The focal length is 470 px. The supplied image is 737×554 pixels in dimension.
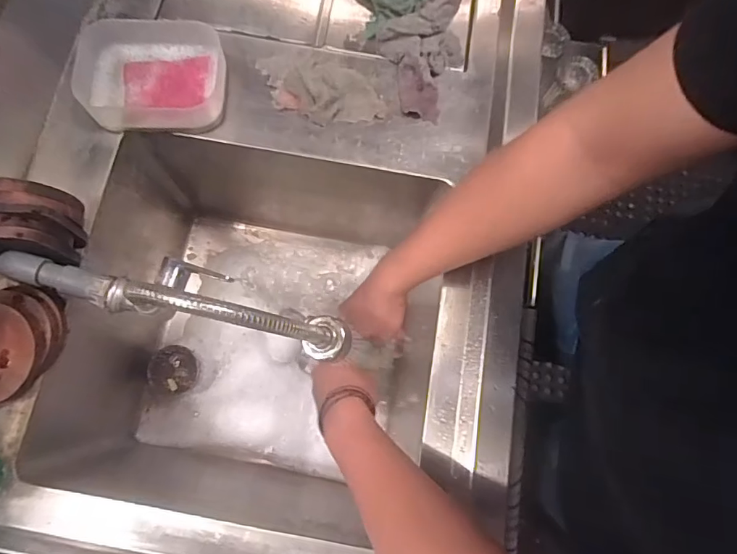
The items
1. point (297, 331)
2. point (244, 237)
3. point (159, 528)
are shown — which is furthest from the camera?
point (244, 237)

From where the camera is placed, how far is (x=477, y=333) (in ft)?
1.69

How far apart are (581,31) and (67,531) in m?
1.90

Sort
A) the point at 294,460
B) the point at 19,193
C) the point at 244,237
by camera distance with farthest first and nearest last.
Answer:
1. the point at 244,237
2. the point at 294,460
3. the point at 19,193

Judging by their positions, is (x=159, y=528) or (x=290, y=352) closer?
(x=159, y=528)

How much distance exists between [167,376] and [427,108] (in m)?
0.56

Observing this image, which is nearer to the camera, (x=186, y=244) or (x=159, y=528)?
(x=159, y=528)

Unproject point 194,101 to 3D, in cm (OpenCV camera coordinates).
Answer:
(-20.4, -20.5, 53.1)

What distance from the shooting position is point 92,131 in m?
0.54

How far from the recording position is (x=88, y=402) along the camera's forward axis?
0.69m

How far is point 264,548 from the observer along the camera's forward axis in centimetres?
45.7

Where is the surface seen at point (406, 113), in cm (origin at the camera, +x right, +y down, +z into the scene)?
(4.4, -19.6, 56.2)

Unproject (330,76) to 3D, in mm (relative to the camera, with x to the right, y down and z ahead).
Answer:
(-46, -238, 550)

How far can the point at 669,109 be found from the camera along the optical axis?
31.2 cm

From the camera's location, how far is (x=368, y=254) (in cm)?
84.1

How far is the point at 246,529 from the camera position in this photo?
1.517 ft

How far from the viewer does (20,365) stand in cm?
43.3

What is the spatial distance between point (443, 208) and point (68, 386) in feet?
2.01

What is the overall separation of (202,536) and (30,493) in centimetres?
17.5

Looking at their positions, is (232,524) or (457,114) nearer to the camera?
(232,524)

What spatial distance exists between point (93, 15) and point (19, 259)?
0.35 m

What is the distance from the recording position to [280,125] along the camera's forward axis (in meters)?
0.56

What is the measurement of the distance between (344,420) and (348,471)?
0.175 feet
